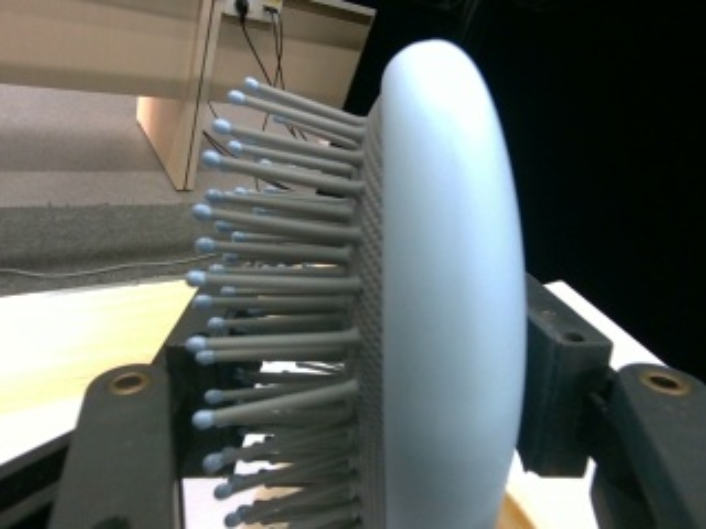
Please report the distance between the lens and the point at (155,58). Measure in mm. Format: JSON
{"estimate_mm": 1325}
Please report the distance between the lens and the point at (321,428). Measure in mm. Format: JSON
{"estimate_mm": 79}
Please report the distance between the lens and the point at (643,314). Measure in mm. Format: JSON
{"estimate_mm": 1010}
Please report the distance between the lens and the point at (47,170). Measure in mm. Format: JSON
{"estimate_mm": 1484}
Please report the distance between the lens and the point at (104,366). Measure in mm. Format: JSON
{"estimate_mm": 277}
